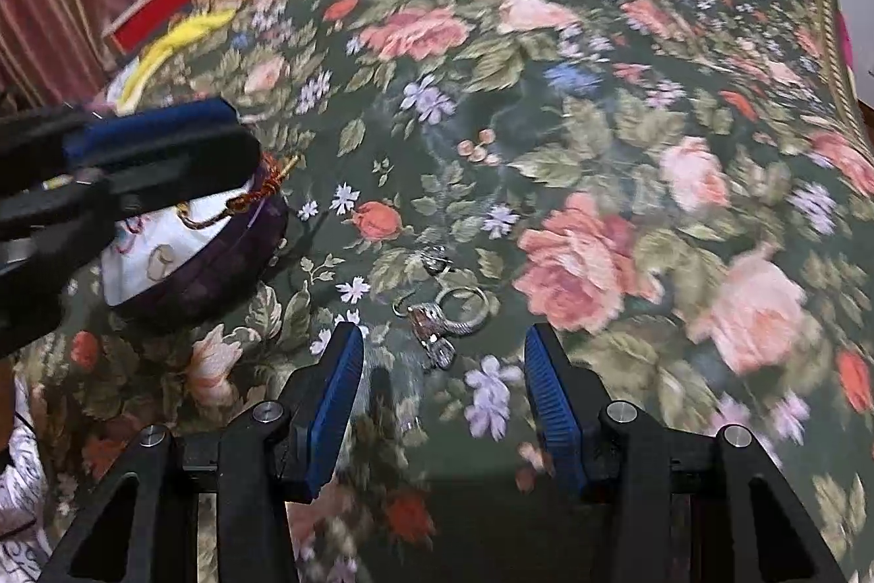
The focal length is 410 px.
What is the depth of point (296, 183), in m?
0.20
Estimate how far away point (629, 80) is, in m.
0.17
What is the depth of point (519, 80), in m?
0.18
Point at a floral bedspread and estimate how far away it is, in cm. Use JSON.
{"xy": [589, 88], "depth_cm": 17.4}
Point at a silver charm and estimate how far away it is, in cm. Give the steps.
Pixel: (428, 320)
Endpoints: (417, 338), (479, 289)
Size in the image = sqrt((479 - 417)**2 + (338 - 289)**2) = 79 px
Real size ~ 3.0 cm
Depth = focal length * real size / size in the image = 410 * 3.0 / 79 = 15.6 cm
